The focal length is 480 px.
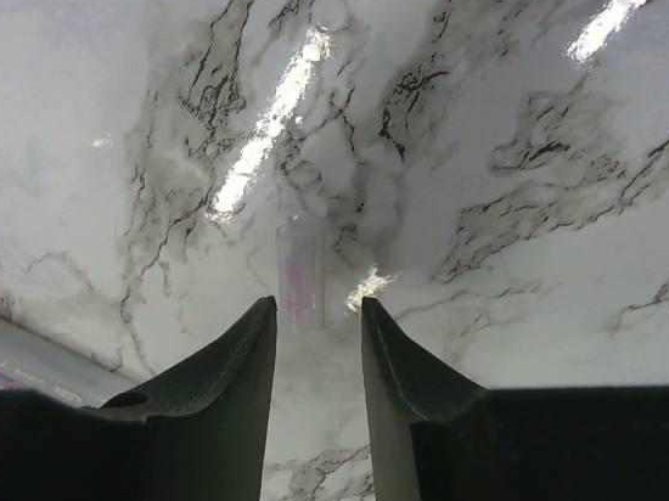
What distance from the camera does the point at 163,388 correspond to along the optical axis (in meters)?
0.08

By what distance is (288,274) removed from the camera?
166 millimetres

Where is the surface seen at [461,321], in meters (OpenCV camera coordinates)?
(0.043, 0.024, 0.162)

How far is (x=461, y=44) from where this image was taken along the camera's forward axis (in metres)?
0.12

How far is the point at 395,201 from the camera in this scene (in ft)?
0.47

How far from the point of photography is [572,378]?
165 mm

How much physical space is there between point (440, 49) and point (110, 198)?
0.389 feet

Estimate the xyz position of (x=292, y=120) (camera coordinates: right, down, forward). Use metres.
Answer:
(-0.012, -0.037, 0.138)

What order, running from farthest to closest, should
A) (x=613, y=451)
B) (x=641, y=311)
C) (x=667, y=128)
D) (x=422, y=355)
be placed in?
(x=641, y=311) → (x=667, y=128) → (x=422, y=355) → (x=613, y=451)

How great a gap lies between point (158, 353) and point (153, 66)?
0.385ft

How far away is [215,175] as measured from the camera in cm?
15.2

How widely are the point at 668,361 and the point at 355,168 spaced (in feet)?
0.39

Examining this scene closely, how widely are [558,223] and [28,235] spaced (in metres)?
0.19

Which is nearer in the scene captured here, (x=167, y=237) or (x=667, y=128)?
(x=667, y=128)

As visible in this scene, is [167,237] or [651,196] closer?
[651,196]

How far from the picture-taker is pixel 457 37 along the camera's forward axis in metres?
0.12

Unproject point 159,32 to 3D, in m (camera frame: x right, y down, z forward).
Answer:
(-0.049, -0.061, 0.133)

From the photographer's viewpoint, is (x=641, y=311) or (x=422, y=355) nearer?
(x=422, y=355)

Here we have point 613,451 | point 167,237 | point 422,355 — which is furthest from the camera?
point 167,237

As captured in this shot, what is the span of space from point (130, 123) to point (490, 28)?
10.8cm

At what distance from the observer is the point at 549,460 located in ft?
0.10

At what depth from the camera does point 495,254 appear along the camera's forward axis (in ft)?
0.48

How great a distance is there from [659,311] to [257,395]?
124mm
